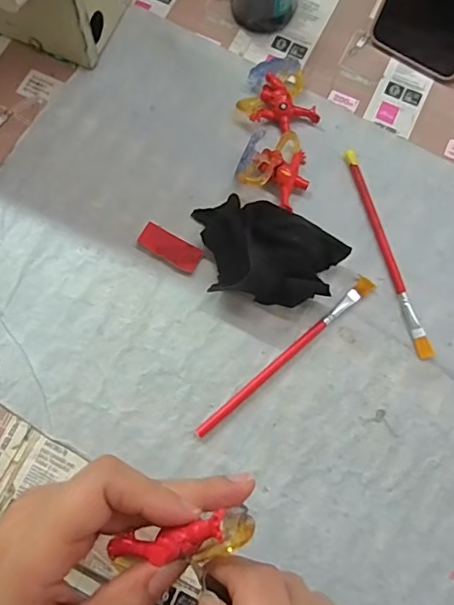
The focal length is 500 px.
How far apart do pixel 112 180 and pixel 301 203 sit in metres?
0.14

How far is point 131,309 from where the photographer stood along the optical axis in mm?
331

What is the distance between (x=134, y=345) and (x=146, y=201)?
10.2 cm

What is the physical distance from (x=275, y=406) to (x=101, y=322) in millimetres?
124

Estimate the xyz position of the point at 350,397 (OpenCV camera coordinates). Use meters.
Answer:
(0.078, 0.060, 0.322)

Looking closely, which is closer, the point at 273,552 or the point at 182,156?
the point at 273,552

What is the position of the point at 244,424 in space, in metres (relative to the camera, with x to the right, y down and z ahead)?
(0.011, 0.075, 0.314)

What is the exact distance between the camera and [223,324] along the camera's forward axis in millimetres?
332

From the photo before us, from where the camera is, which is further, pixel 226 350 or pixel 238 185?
pixel 238 185

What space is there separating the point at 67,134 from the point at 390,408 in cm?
29.5

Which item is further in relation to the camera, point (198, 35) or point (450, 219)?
point (198, 35)

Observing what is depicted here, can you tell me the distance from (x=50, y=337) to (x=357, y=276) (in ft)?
0.68

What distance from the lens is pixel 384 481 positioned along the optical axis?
12.18 inches

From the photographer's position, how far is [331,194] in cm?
36.1

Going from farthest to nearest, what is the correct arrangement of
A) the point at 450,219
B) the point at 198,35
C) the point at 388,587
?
the point at 198,35 > the point at 450,219 > the point at 388,587

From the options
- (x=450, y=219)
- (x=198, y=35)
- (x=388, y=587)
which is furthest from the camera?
(x=198, y=35)

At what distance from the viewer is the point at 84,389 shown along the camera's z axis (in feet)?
1.03

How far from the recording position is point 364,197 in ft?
1.18

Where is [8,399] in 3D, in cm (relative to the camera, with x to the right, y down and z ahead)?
(-13.6, 6.0, 31.2)

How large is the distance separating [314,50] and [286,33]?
2.7 cm

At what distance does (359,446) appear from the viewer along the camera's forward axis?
31.4 centimetres

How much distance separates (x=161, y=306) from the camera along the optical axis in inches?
13.11

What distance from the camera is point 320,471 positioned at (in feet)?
1.01
